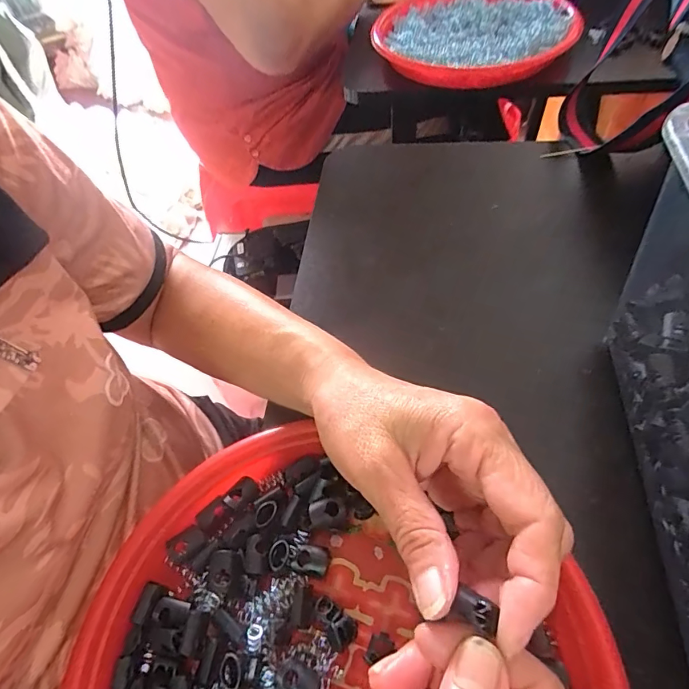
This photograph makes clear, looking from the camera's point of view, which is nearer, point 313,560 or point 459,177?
point 313,560

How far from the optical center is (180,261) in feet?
1.152

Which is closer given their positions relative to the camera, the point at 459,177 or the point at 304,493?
the point at 304,493

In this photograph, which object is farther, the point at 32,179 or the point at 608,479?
the point at 608,479

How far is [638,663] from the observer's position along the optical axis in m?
0.212

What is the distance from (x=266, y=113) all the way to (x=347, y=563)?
74.7 cm

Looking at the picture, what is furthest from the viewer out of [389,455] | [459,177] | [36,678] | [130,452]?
[459,177]

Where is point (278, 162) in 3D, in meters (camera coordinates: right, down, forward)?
(-0.122, -0.336, 0.835)

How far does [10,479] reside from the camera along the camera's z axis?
0.201 metres

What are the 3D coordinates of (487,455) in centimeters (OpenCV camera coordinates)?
(5.3, 4.1, 16.7)

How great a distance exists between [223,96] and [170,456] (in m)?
0.662

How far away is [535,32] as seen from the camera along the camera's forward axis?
0.529 meters

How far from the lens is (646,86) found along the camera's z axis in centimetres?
51.4

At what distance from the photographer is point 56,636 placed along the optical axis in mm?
230

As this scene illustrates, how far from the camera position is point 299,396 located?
0.245m

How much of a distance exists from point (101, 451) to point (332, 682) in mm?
169

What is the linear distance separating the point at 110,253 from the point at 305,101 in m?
0.616

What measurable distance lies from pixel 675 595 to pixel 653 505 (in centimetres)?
4.2

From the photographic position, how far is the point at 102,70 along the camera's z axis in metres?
2.221

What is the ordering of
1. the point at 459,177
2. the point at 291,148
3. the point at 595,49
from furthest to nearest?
the point at 291,148, the point at 595,49, the point at 459,177

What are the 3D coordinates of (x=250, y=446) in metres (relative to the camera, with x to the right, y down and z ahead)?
(-0.055, 0.060, 0.265)

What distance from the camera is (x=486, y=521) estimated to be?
0.189 m

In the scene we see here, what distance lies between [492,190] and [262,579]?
356 mm
